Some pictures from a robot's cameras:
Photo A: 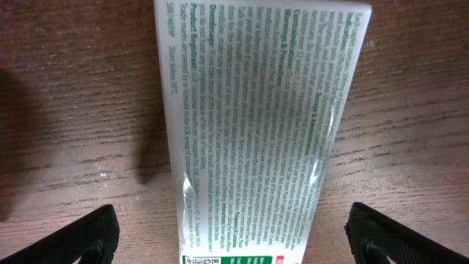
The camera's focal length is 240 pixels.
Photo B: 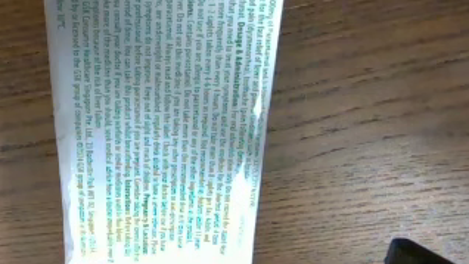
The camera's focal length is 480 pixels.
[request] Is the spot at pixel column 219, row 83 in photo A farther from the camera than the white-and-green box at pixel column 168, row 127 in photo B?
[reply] no
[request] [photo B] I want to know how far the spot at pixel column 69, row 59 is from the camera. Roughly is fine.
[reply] 96 millimetres
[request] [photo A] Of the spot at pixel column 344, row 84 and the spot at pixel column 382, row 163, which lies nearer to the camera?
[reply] the spot at pixel column 344, row 84
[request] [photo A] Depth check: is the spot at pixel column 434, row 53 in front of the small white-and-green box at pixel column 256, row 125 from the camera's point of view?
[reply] no
